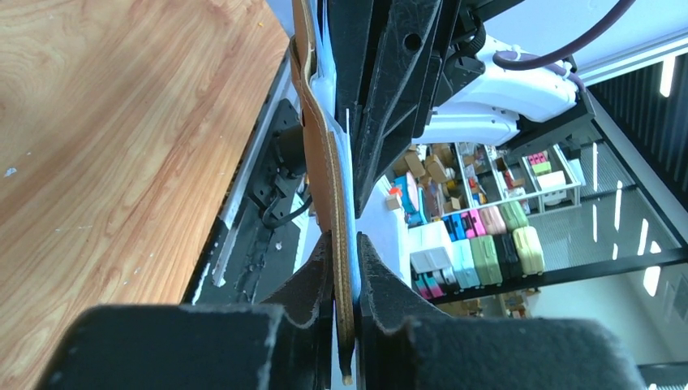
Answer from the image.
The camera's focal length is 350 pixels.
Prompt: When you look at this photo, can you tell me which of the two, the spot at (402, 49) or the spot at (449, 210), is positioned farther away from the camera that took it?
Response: The spot at (449, 210).

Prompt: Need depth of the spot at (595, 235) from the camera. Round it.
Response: ~161 in.

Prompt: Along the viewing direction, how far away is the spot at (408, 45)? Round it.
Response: ~6 in.

